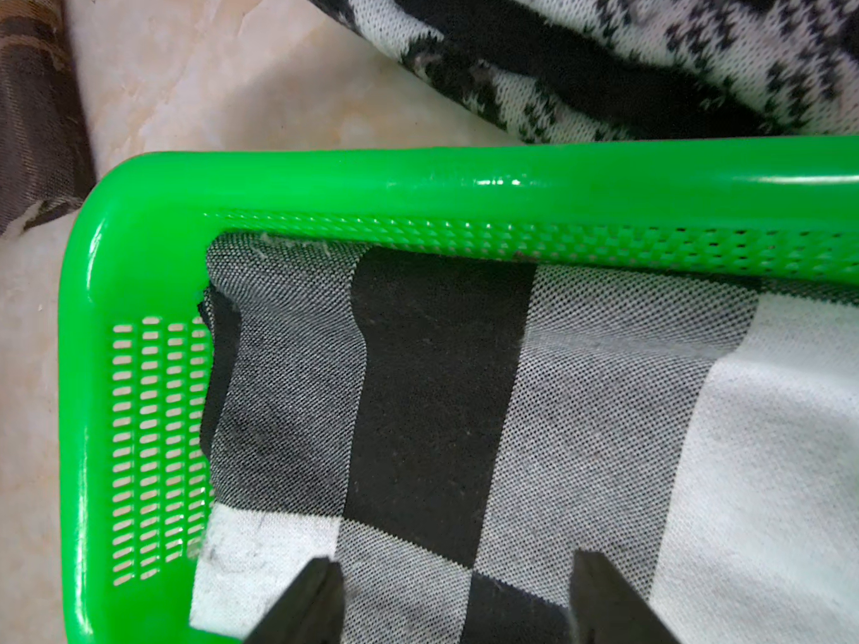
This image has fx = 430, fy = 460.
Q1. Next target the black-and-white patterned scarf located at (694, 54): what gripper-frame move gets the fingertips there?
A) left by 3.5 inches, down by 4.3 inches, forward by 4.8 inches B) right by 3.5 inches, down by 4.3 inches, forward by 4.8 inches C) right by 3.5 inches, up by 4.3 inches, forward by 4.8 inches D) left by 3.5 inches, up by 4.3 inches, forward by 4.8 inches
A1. C) right by 3.5 inches, up by 4.3 inches, forward by 4.8 inches

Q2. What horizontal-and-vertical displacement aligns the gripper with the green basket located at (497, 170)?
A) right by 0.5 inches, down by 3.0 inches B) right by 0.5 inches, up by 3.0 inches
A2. B) right by 0.5 inches, up by 3.0 inches

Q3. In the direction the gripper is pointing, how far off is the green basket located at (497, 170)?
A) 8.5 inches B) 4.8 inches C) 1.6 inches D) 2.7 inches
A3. D) 2.7 inches

